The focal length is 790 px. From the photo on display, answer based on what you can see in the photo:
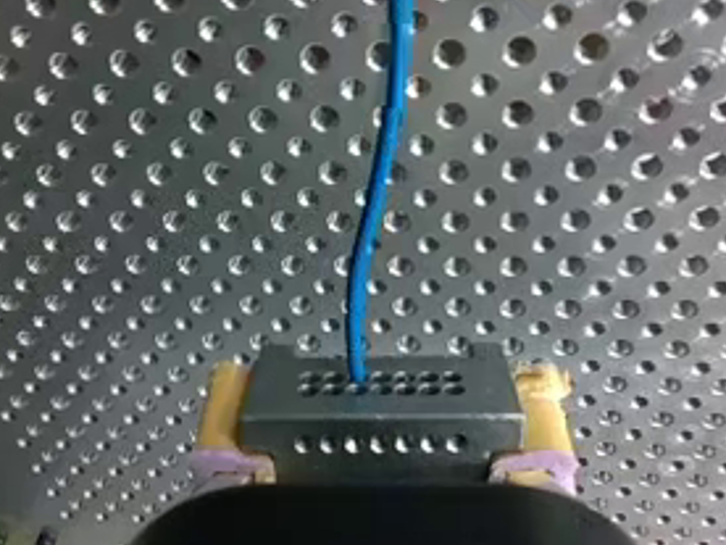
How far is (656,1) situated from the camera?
0.708 ft

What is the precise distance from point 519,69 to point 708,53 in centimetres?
5.2

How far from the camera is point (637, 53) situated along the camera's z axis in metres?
0.226

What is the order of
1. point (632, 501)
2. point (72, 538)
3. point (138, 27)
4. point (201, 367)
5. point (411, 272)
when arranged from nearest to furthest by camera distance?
1. point (138, 27)
2. point (411, 272)
3. point (201, 367)
4. point (632, 501)
5. point (72, 538)

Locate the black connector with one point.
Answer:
(377, 404)

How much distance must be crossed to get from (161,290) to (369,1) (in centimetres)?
14.2

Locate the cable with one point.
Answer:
(377,188)

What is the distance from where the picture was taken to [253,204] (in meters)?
0.276

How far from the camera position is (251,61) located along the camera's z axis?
9.63 inches

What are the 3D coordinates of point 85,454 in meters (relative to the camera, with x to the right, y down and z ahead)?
(-0.134, 0.088, 0.386)

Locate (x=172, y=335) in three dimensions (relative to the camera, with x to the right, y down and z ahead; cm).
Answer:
(-7.9, 2.6, 32.9)

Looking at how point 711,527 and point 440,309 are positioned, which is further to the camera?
point 711,527

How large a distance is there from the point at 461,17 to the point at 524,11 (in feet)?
0.057

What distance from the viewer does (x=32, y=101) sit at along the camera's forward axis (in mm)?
260

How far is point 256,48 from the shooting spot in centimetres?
23.9

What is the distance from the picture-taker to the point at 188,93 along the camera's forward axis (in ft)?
0.822

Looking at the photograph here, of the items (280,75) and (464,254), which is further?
(464,254)

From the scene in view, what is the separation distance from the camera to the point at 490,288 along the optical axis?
0.951ft

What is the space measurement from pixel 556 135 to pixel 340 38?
7.3cm
